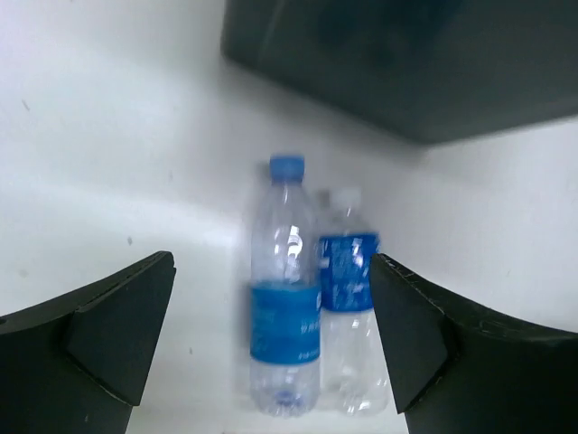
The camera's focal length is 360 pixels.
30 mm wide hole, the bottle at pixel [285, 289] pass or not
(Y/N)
N.

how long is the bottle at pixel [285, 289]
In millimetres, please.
About 227 mm.

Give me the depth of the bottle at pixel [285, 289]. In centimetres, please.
About 29.7 cm.

